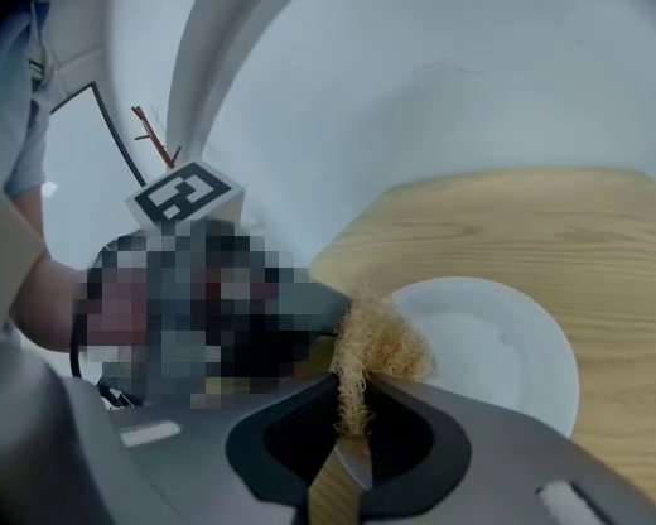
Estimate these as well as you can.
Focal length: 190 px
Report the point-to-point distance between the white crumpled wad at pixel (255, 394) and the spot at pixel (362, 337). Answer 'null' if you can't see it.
null
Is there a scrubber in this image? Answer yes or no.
Yes.
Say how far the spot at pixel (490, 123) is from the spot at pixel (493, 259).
~30.8 centimetres.
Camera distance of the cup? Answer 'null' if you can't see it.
null
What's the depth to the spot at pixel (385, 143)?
~39.9 centimetres.
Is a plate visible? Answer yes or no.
Yes.
